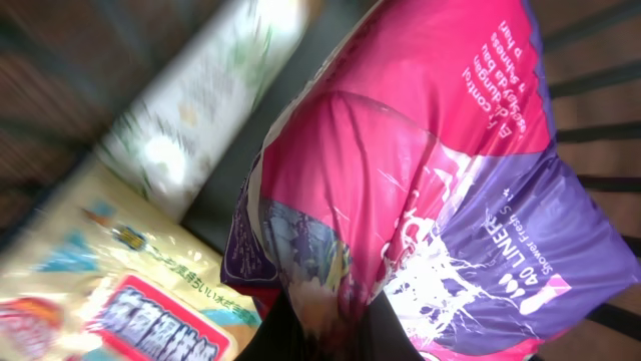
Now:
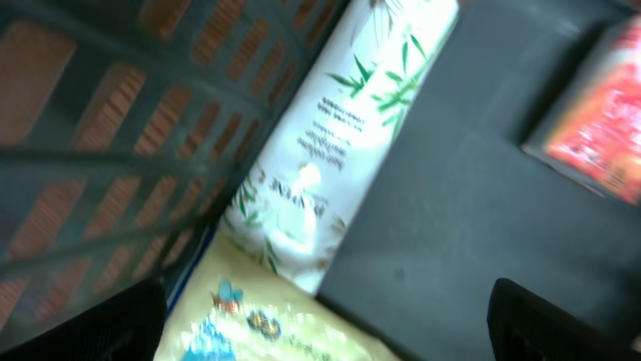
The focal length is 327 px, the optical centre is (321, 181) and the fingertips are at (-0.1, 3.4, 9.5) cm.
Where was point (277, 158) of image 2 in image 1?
[161, 99]
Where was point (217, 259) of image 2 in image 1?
[94, 182]
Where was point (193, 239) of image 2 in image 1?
[65, 157]
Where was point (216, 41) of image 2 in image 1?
out of view
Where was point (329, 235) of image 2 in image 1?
[197, 172]
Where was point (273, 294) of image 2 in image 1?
[142, 215]
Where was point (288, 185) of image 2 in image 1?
[169, 125]
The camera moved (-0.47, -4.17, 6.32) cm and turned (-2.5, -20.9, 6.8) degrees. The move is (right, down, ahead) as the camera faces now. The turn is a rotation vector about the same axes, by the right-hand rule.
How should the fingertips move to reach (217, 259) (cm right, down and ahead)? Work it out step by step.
Same point in image 1: (94, 182)
Lens distortion: small
Without the rotation = (94, 182) rotated by (2.5, 20.9, -6.8) degrees = (241, 185)
Disparity in y = 185 - 259 = -74 px
Pixels from centre = 185 - 181 = 4 px
Depth = (focal length * move down - pixels from centre * move ahead) / disparity = (327 * (-4.17) - 4 * 6.32) / (-74) = (-1363.59 - 25.28) / (-74) = -1388.87 / (-74) = 18.8 cm
Right of the camera = (x - centre x) * depth / focal length = (217 - 321) * 18.8 / 327 = -6.0 cm
Down from the camera = (y - centre y) * depth / focal length = (259 - 181) * 18.8 / 327 = 4.5 cm
Offset = (right, down, depth) - fingertips = (-6.0, 4.5, 18.8) - (-0.1, 3.4, 9.5) = (-5.9, 1.1, 9.3) cm
Would closing now pinch that exact spot? no
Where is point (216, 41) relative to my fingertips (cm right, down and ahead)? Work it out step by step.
Same point in image 1: out of view, so can't triangulate
Estimated depth ≈ 10.5 cm
Right of the camera = (x - centre x) * depth / focal length = (216 - 321) * 10.5 / 327 = -3.4 cm
Down from the camera = (y - centre y) * depth / focal length = (41 - 181) * 10.5 / 327 = -4.5 cm
Offset = (right, down, depth) - fingertips = (-3.4, -4.5, 10.5) - (-0.1, 3.4, 9.5) = (-3.3, -7.9, 1.0) cm
Would closing now pinch that exact spot? no
